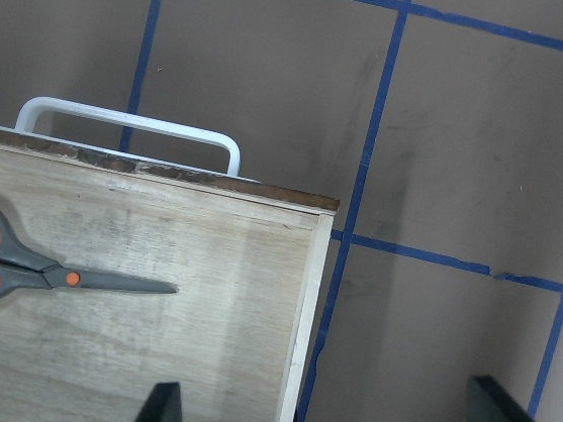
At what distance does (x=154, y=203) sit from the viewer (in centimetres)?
38.7

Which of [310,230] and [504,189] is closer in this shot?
[310,230]

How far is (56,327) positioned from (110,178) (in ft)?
0.44

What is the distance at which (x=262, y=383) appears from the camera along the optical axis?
382 mm

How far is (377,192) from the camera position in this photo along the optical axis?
1.591ft

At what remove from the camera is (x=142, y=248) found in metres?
0.39

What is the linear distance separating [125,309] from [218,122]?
20.9cm

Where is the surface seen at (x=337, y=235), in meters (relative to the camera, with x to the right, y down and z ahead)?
(0.058, 0.026, 0.489)

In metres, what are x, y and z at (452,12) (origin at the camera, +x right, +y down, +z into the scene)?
(0.174, -0.202, 0.472)

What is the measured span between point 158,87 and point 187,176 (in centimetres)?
20.0

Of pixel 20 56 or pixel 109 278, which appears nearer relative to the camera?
pixel 109 278

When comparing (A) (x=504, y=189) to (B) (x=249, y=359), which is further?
(A) (x=504, y=189)

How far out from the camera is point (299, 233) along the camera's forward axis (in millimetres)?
387

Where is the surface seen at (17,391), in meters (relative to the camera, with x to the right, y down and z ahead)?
(-0.213, 0.146, 0.379)

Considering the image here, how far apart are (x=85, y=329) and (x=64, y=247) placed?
0.226 ft

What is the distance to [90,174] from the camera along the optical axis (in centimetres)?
35.2

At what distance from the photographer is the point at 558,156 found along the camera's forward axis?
479mm

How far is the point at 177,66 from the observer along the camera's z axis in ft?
1.58

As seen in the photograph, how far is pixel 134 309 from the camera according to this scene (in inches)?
15.06

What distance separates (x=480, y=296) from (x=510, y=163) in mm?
143

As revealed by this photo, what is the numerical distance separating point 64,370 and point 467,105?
448mm
